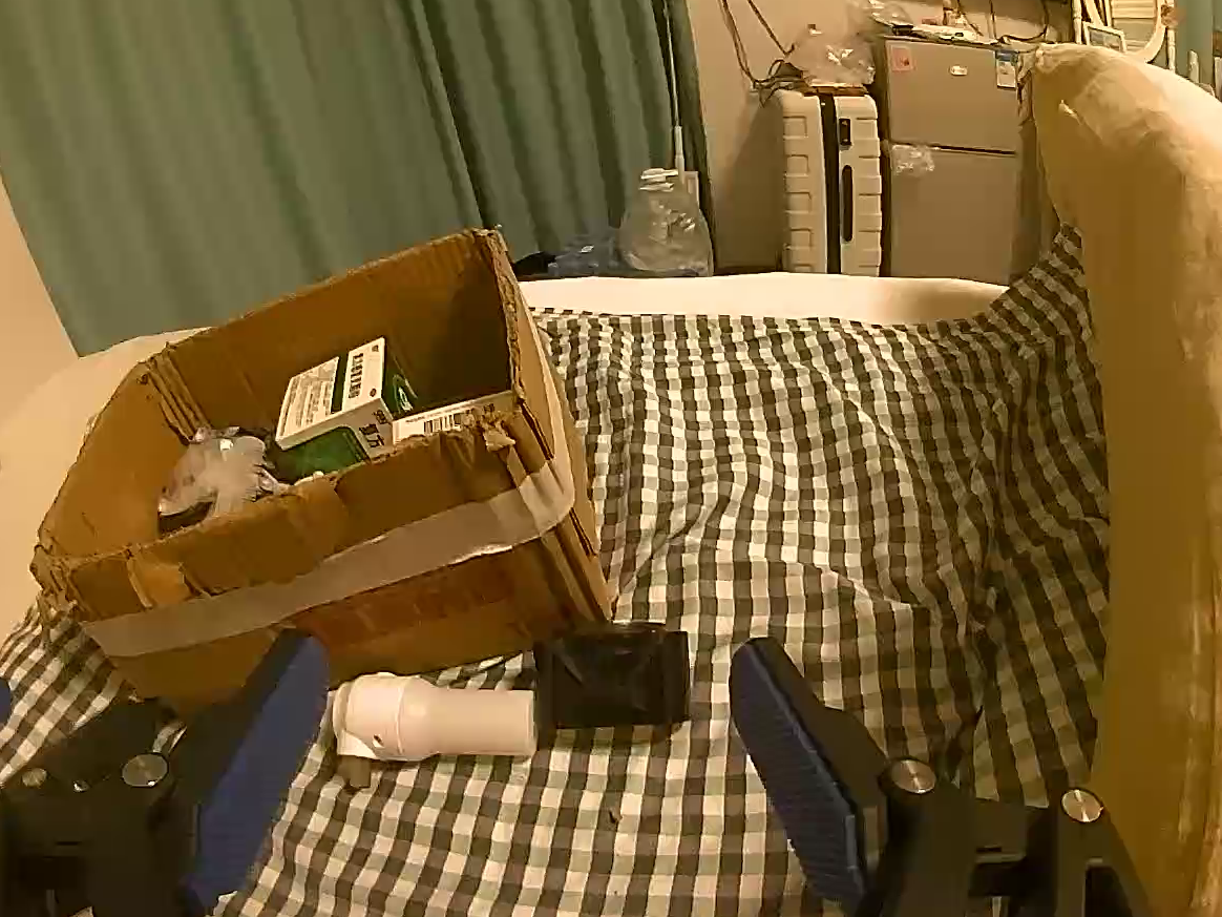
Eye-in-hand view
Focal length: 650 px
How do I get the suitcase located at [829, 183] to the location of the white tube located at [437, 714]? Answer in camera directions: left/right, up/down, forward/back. 82.7 cm left, then 86.3 cm down, then 115.8 cm back
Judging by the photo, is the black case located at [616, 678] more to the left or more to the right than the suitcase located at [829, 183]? Left
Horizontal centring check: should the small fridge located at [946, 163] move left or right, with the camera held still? Left
